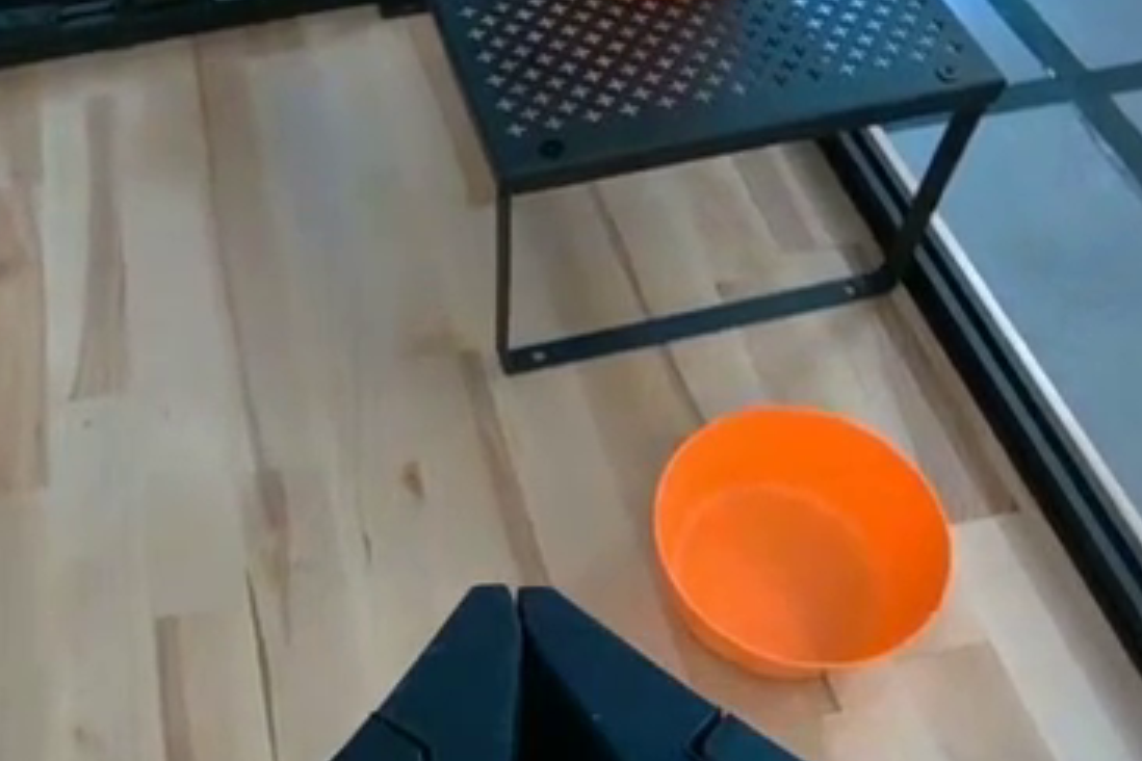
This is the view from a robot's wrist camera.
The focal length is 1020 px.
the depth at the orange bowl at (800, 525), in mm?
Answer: Somewhere near 459 mm.
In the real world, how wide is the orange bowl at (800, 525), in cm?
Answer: I'd say 11.4 cm.
